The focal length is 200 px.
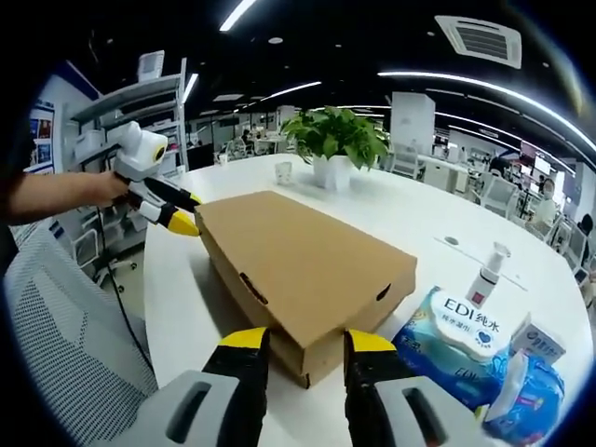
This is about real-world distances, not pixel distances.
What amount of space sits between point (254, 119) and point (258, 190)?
639.1 centimetres

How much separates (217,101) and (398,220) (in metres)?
6.637

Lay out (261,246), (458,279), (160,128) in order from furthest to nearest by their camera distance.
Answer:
(160,128)
(458,279)
(261,246)

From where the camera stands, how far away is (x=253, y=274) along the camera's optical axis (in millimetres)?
138

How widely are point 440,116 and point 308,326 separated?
6856mm

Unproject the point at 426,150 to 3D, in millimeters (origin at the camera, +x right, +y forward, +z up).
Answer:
(3149, 4157, 2369)

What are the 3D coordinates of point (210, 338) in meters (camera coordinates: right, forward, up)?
(-0.115, 0.194, -0.119)

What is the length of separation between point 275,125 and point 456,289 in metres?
6.827

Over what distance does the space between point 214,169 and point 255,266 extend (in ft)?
4.446

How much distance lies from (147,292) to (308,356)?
30.7cm

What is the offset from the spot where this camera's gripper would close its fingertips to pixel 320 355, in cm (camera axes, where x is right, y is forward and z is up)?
(-0.3, -2.2, -1.6)

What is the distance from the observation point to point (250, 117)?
546.4 cm

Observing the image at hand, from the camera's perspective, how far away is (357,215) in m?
0.497

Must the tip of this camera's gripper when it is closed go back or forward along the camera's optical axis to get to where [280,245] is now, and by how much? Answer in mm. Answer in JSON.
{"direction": "forward", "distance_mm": 44}

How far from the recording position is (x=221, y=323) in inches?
8.45

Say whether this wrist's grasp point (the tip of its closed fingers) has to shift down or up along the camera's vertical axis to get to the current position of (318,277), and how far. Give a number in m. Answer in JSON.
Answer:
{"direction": "up", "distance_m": 0.029}

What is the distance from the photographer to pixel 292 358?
104 millimetres

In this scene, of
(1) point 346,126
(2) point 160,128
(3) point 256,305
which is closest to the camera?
(3) point 256,305

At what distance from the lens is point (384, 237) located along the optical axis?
1.315ft

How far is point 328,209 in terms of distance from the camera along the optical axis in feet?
1.723

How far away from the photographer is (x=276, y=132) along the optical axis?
5400mm

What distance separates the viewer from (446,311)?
150mm

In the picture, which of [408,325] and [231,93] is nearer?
[408,325]

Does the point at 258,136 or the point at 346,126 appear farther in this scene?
the point at 258,136

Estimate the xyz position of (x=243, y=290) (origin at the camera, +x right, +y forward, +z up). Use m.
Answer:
(-0.048, 0.139, -0.038)

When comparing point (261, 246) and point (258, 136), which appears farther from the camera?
point (258, 136)

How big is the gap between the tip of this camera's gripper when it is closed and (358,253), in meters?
0.064
